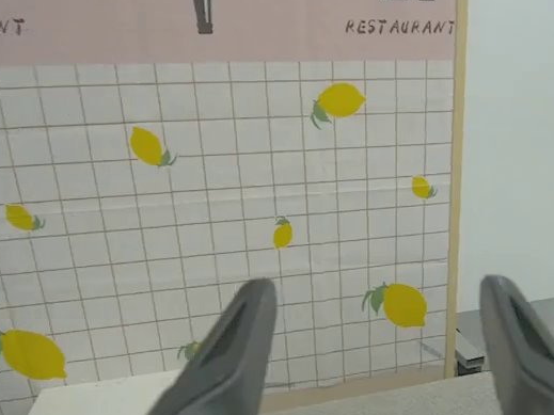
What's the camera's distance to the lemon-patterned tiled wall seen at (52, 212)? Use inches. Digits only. 31.9
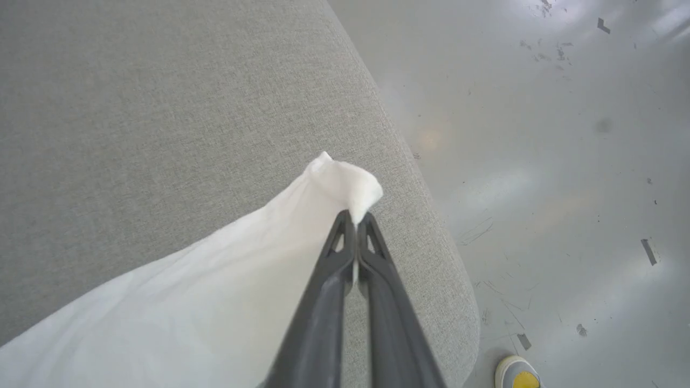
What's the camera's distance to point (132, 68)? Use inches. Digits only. 8.4
